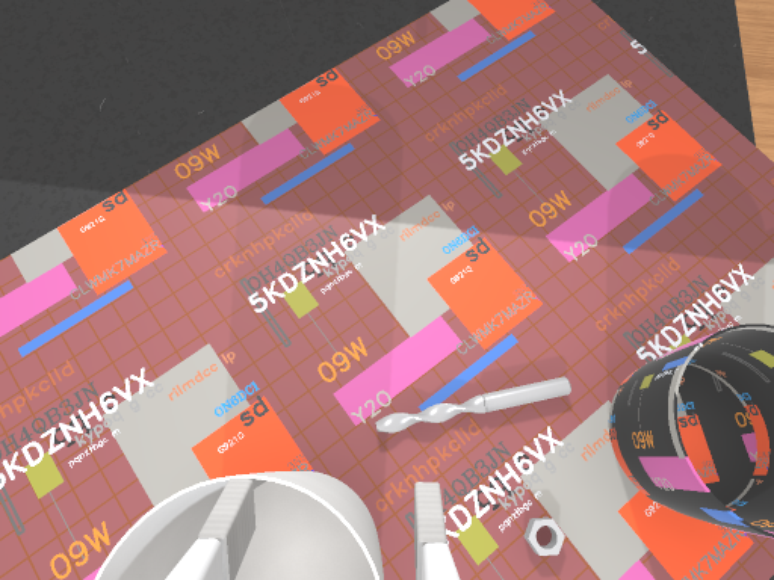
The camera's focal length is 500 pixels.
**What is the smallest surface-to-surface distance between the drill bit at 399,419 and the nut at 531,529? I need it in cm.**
Approximately 5.6 cm

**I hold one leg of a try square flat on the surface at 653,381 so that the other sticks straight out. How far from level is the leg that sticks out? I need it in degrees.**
Approximately 2 deg

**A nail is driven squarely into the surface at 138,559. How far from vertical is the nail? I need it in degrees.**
Approximately 90 deg

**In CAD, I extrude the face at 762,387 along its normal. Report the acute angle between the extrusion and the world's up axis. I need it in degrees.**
Approximately 86 deg

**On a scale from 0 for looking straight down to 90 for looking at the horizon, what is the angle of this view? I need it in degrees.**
Approximately 19 deg

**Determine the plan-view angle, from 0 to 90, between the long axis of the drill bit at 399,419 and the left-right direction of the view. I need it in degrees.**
Approximately 12 deg

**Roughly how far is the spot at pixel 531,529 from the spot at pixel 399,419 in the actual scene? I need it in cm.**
Approximately 8.4 cm

